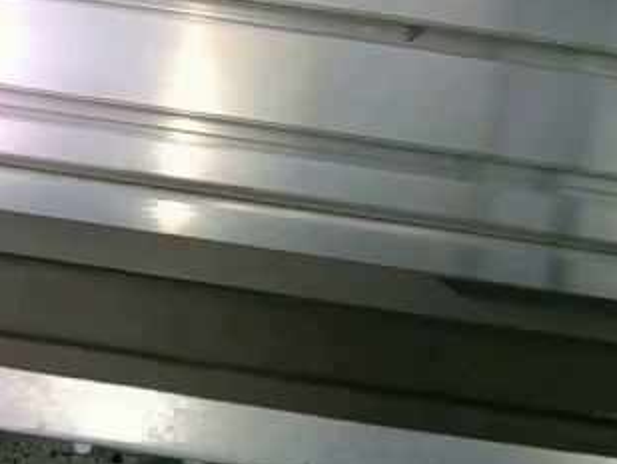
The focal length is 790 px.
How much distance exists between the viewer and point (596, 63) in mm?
249

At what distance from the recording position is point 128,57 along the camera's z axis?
10.42 inches

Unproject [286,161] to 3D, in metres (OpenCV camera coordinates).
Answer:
(-0.007, -0.023, 0.260)

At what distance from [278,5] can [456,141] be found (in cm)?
7.4

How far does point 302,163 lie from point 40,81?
0.090m

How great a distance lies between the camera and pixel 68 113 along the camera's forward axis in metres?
0.267

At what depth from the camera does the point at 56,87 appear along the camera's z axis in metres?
0.267

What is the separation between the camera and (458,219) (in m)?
0.255

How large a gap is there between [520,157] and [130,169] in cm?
12.7

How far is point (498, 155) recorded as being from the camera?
0.830ft

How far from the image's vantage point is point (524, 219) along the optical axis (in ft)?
0.828

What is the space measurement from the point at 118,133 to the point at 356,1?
89 millimetres

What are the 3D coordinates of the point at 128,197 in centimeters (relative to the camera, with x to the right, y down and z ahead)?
(-5.8, -1.1, 26.5)

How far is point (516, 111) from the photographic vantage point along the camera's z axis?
0.252 meters

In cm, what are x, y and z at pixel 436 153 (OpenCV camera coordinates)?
(4.2, -2.6, 25.5)

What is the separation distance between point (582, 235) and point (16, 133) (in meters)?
0.188

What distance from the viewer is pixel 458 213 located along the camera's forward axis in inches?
10.03
